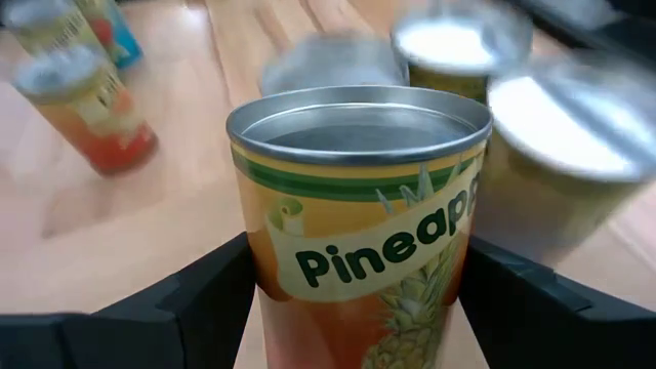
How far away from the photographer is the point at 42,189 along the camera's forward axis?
31.3 cm

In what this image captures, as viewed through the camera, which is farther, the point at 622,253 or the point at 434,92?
the point at 622,253

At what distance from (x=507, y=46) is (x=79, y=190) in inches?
14.16

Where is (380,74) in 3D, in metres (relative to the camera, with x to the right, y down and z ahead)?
(0.025, -0.051, 0.152)

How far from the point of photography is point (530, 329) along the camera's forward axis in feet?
0.228

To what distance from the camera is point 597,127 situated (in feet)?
0.393

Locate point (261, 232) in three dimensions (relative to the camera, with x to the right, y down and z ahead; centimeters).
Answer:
(-1.5, 1.1, 8.0)

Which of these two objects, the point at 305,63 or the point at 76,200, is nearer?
the point at 305,63

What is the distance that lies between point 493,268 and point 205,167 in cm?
28.2

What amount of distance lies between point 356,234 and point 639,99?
5.32 inches

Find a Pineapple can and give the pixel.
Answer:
(358, 226)

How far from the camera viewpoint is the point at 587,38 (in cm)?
36.9

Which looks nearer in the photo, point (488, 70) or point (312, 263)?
point (312, 263)

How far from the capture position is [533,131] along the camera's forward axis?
120 mm

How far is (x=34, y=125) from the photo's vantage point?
1.233ft

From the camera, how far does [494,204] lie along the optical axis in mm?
144

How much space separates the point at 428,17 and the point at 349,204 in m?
0.155

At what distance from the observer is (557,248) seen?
153mm
